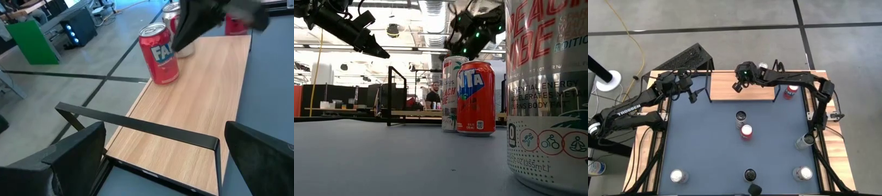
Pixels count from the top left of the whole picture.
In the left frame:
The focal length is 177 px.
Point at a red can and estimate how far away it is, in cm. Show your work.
Location: (159, 53)
Edge pixels: (150, 24), (167, 83)
Span in pixels = √((167 - 150)² + (83 - 24)²) = 61 px
Real span ≈ 13.4 cm
Distance from the camera = focal length · real span / span in pixels = 177 · 13.4 / 61 = 38.9 cm
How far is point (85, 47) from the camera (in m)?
3.351
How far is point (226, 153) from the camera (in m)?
0.275
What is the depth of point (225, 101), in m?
0.332
